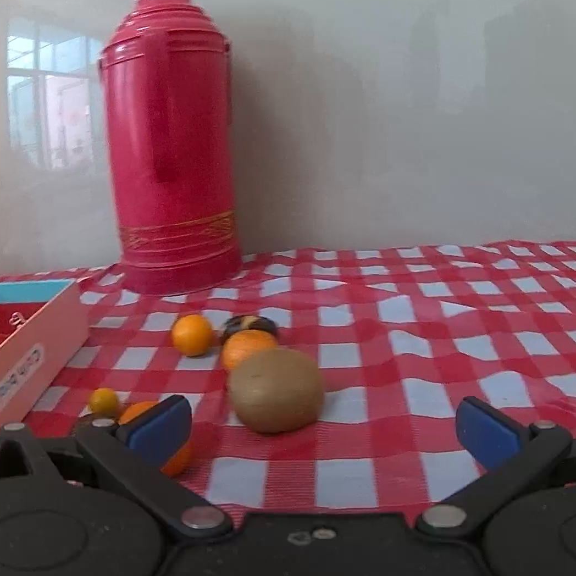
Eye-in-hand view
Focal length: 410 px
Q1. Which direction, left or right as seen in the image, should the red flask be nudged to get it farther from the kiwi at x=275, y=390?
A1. Left

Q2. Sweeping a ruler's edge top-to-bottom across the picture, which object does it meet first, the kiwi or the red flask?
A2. The red flask

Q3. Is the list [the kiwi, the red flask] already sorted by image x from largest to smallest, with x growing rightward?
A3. Yes

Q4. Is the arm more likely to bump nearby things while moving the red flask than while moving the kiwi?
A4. Yes

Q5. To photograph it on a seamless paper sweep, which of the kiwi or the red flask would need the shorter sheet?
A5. The kiwi

